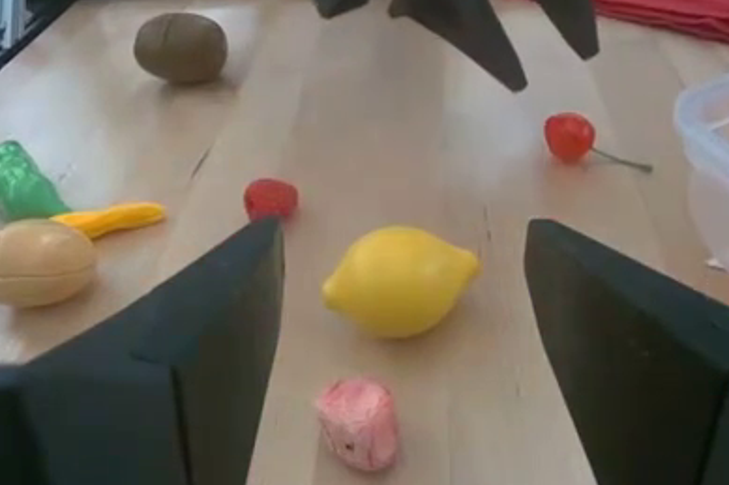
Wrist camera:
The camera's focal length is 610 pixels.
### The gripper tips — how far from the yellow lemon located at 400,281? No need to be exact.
about 124 mm

